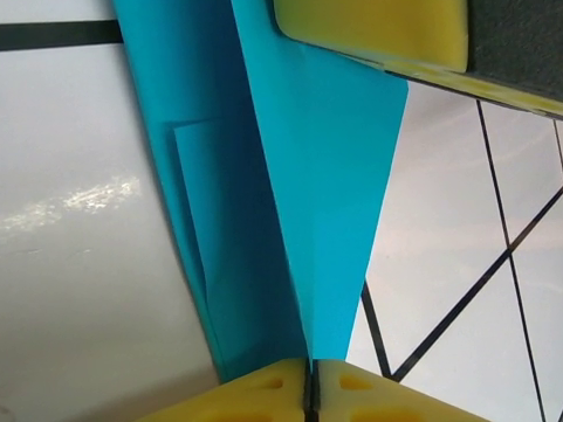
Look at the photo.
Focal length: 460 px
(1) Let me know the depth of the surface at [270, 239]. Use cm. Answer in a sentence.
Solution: The camera is separated from the surface at [270, 239] by 10.0 cm.
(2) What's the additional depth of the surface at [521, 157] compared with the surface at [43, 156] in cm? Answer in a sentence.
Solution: The depth of the surface at [521, 157] minus the depth of the surface at [43, 156] comes out to 14.0 cm.
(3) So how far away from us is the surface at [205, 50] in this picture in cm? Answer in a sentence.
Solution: From the look of it, the surface at [205, 50] is 9.1 cm from the camera.
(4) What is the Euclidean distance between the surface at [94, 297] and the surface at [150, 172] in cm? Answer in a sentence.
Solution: The straight-line distance between the surface at [94, 297] and the surface at [150, 172] is 2.3 cm.
